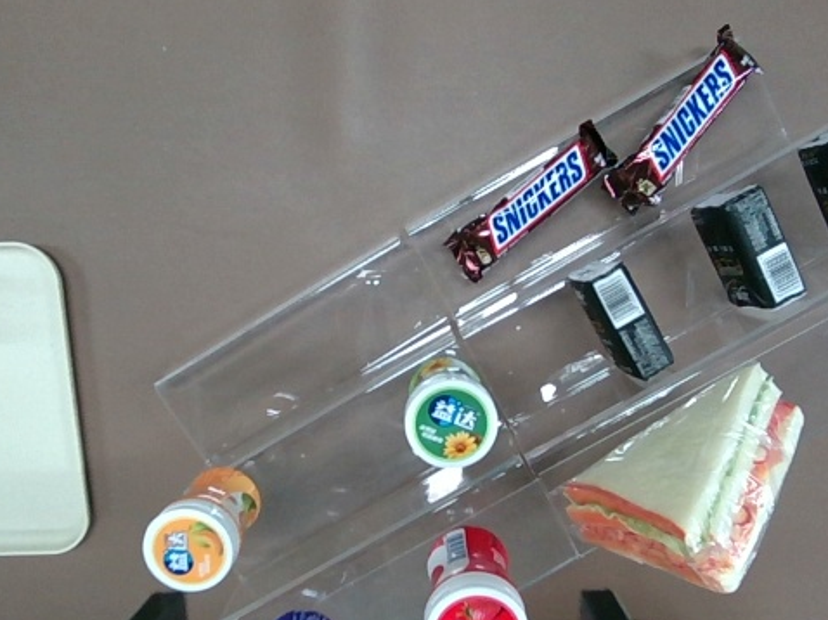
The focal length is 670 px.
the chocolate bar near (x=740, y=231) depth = 16 in.
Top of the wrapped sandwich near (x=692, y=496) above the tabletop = 10 in.
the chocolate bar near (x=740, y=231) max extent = 3 in.
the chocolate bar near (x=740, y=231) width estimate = 2 in.
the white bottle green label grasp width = 2 in.
